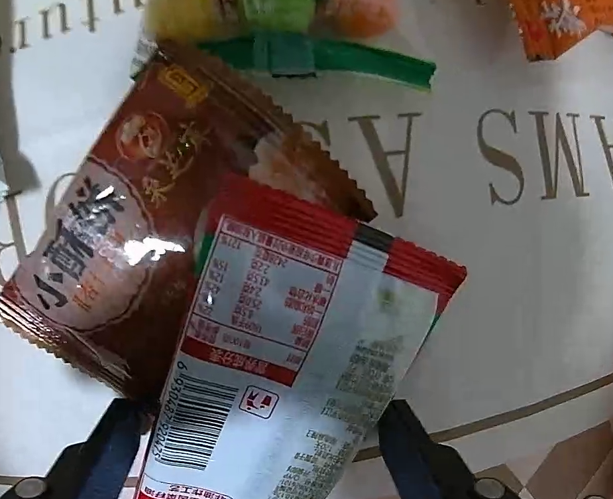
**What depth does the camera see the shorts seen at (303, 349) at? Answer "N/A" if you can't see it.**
N/A

**Find the red-and-white packet and give the pixel. Answer "N/A" if you can't see it.**
(295, 365)

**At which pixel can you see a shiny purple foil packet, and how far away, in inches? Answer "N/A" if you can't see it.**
N/A

**How far away does the spot at pixel (20, 234) sit from the point where this was shot?**
4.0 inches

**Distance of the spot at pixel (452, 156) from the lens?**
4.4 inches

**Give a pixel on a brown packet, and its distance along the optical axis in inches. Answer "N/A" if you can't see it.**
(142, 246), 3.4 inches

